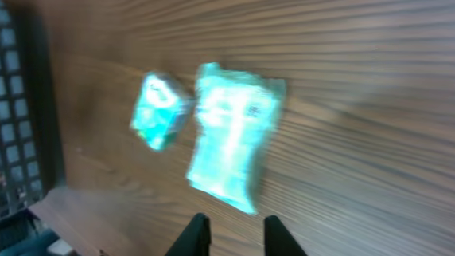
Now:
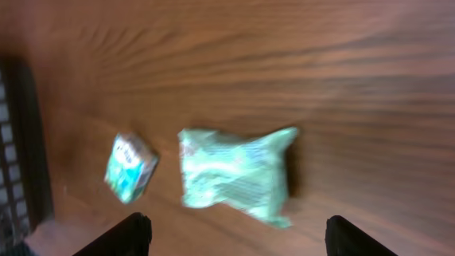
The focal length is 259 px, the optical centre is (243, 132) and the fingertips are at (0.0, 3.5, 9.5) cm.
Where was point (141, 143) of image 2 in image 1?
[177, 82]
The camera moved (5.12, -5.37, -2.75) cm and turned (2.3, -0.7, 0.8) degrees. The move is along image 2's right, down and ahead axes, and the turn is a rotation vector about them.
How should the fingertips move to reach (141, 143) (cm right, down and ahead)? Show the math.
Match in image 1: (177, 82)
Lens distortion: small
With the camera's turn undone = (177, 82) rotated by (-2.3, 0.7, -0.8) degrees = (180, 94)
Parallax in y = 94 - 143 = -49 px
Pixels from centre = 94 - 132 = -38 px
Depth = (focal length · move down - pixels from centre · move ahead) / parallax = (259 · (-5.37) - (-38) · (-2.75)) / (-49) = (-1390.83 - 104.5) / (-49) = -1495.33 / (-49) = 30.5 cm
Right of the camera = (x - centre x) · depth / focal length = (141 - 243) · 30.5 / 259 = -12.0 cm
Down from the camera = (y - centre y) · depth / focal length = (143 - 132) · 30.5 / 259 = 1.3 cm
Offset = (right, down, depth) - fingertips = (-12.0, 1.3, 30.5) - (0.0, 3.5, 9.5) = (-12.0, -2.2, 21.0) cm
Would closing now pinch that exact spot? no
